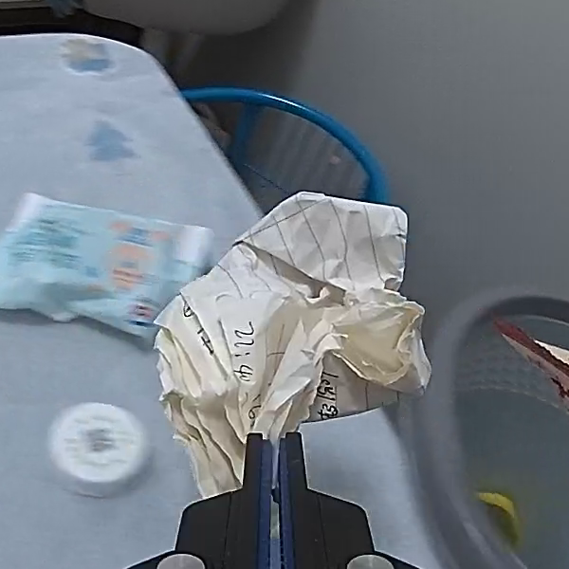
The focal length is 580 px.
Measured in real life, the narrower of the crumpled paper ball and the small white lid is the small white lid.
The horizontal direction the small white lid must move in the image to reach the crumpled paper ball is right.
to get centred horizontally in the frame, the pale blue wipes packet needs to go right.
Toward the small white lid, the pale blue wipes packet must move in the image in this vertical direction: down.
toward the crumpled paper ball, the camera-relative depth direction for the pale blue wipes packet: closer
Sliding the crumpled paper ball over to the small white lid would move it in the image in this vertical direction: down.
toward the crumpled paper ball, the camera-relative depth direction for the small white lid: closer
